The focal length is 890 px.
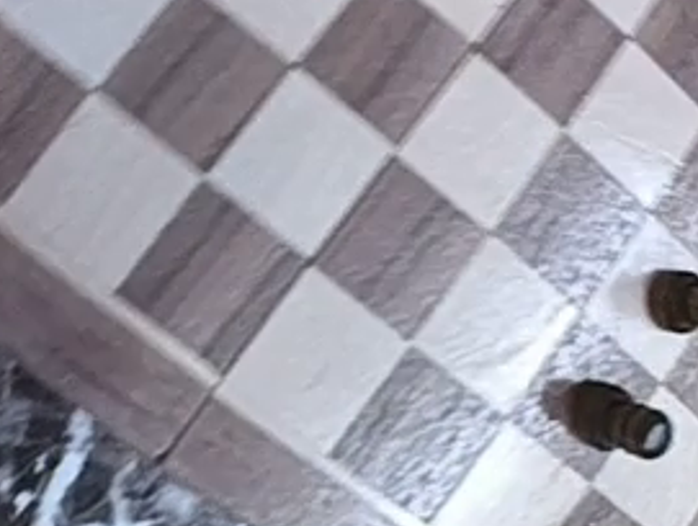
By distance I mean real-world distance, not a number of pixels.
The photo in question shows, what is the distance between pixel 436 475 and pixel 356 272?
5.0cm

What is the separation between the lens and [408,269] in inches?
7.61

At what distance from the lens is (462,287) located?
0.196 m

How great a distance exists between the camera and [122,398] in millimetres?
179

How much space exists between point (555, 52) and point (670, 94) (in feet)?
0.109

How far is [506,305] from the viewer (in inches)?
7.83

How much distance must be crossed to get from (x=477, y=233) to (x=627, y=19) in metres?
0.067

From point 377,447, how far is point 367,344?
0.076 ft

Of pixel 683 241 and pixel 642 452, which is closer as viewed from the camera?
pixel 642 452

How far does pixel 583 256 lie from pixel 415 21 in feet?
0.218

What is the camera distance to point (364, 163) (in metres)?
0.190

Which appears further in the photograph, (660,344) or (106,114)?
(660,344)

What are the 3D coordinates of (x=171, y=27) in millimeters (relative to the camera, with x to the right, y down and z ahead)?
(-37, -50, 179)

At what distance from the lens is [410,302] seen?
19.4 cm

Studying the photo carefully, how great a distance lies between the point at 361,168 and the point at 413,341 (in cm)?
3.9

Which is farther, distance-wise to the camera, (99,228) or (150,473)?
(150,473)

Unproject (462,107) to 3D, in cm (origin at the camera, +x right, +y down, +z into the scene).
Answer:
(2.5, -3.5, 19.5)

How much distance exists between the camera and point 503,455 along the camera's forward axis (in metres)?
0.200

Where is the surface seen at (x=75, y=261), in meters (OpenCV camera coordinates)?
(-0.056, -0.001, 0.176)

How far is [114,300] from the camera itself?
0.178m

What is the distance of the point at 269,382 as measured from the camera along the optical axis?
0.613 ft
